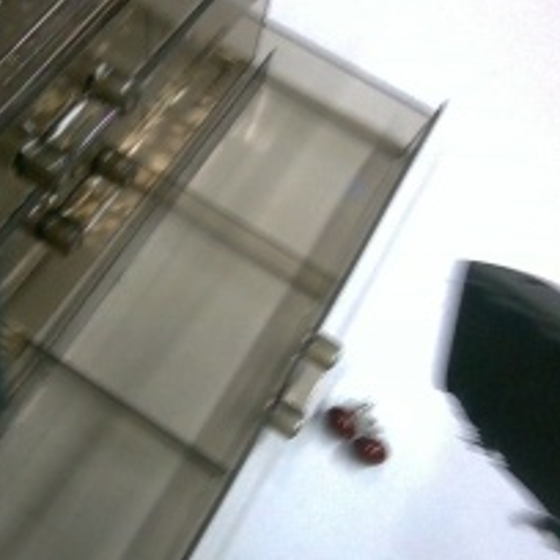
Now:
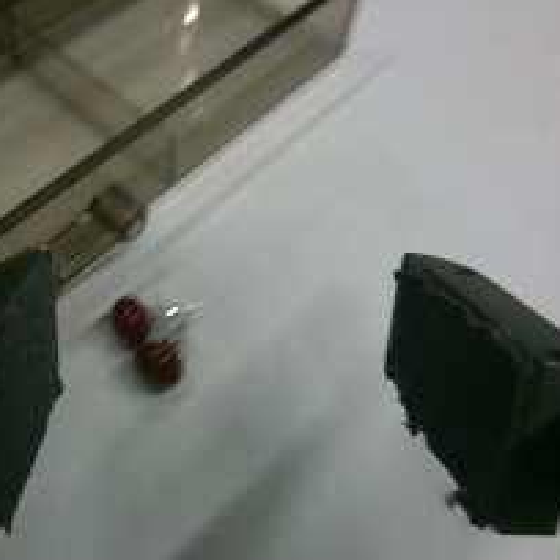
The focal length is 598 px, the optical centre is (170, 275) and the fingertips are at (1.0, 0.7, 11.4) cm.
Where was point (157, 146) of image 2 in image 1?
[334, 290]
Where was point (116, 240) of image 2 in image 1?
[325, 371]
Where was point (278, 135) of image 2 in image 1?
[389, 241]
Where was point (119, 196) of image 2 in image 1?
[324, 341]
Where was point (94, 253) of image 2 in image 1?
[311, 382]
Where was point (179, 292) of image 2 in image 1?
[356, 388]
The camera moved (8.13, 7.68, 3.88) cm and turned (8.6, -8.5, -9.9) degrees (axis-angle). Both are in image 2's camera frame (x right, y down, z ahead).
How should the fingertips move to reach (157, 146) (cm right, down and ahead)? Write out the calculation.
Match in image 1: (334, 290)
Lens distortion: small
With the camera's turn undone = (334, 290) rotated by (-8.6, 8.5, 9.9) degrees = (425, 422)
Disparity in y = 422 - 146 = 276 px
Pixels from centre = 422 - 275 = 147 px
Depth = (focal length * move down - pixels from centre * move ahead) / disparity = (598 * 7.68 - 147 * 3.88) / 276 = (4592.64 - 570.36) / 276 = 4022.28 / 276 = 14.6 cm
Right of the camera = (x - centre x) * depth / focal length = (157 - 170) * 14.6 / 598 = -0.3 cm
Down from the camera = (y - centre y) * depth / focal length = (146 - 275) * 14.6 / 598 = -3.1 cm
From the fingertips = (right, down, depth) - fingertips = (-0.3, -3.1, 14.6) - (1.0, 0.7, 11.4) = (-1.3, -3.8, 3.2) cm
Between the fingers? no
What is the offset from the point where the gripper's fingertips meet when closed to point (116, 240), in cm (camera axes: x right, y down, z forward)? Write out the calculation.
Match in image 1: (325, 371)
Lens distortion: small
With the camera's turn undone = (325, 371) rotated by (-8.6, 8.5, 9.9) degrees = (403, 509)
Disparity in x = 403 - 116 = 287 px
Pixels from centre = 403 - 170 = 233 px
Depth = (focal length * move right - pixels from centre * move ahead) / disparity = (598 * 8.13 - 233 * 3.88) / 287 = (4861.74 - 904.04) / 287 = 3957.7 / 287 = 13.8 cm
Right of the camera = (x - centre x) * depth / focal length = (116 - 170) * 13.8 / 598 = -1.2 cm
Down from the camera = (y - centre y) * depth / focal length = (240 - 275) * 13.8 / 598 = -0.8 cm
From the fingertips = (right, down, depth) - fingertips = (-1.2, -0.8, 13.8) - (1.0, 0.7, 11.4) = (-2.2, -1.5, 2.4) cm
Between the fingers? no
